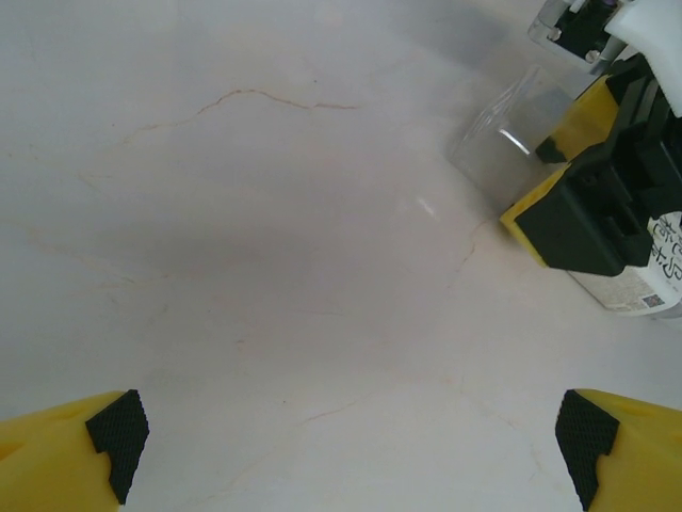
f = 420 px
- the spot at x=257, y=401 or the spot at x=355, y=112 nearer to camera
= spot at x=257, y=401
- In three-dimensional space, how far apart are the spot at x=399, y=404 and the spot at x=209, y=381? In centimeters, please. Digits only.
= 8.9
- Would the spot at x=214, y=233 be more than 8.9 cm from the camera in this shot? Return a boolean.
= true
